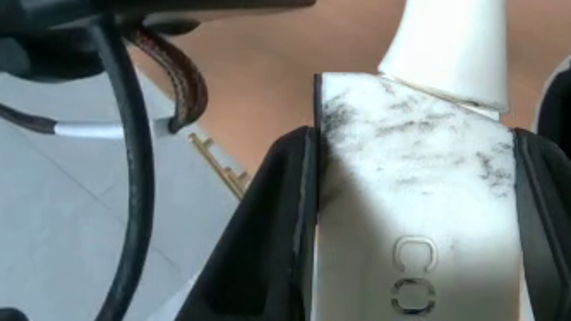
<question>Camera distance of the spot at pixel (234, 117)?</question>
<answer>About 24.4 in.</answer>
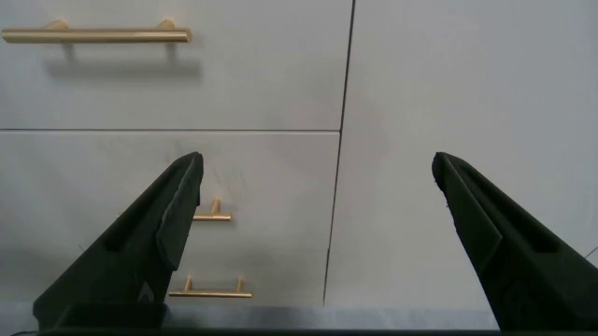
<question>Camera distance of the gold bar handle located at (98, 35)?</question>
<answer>About 8.9 in.</answer>
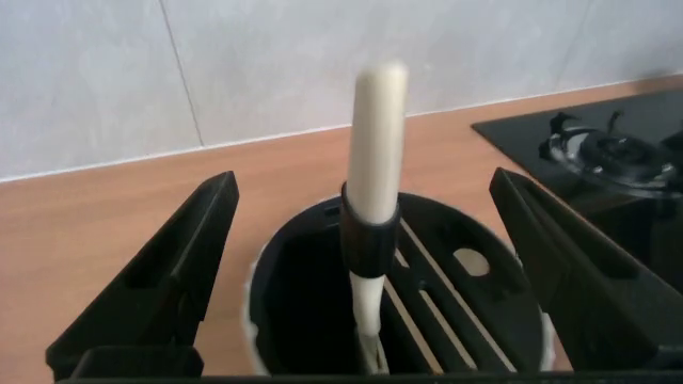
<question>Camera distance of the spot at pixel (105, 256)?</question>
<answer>About 16.9 in.</answer>
